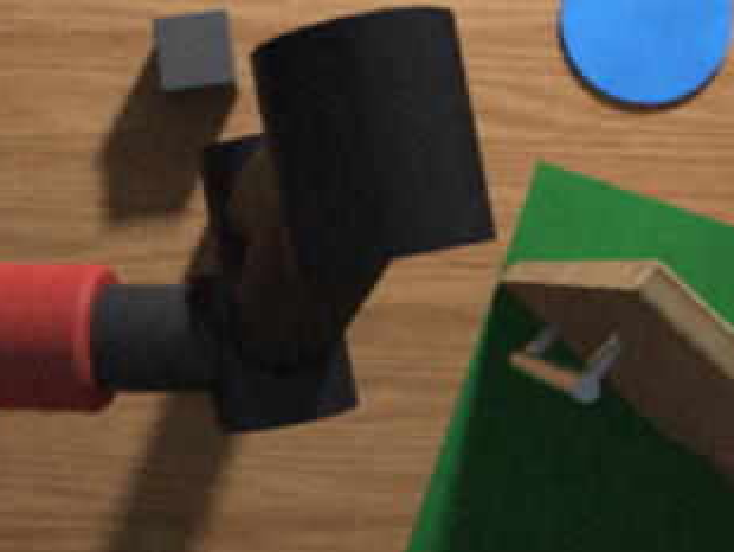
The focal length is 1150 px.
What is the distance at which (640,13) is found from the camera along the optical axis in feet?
2.230

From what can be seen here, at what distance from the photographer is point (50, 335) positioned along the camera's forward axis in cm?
44.0

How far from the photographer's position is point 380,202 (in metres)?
0.289

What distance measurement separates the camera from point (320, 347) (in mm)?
407

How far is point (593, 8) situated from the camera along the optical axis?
678mm

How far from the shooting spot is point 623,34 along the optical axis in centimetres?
67.9

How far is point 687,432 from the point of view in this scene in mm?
600

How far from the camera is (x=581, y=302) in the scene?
1.687 ft
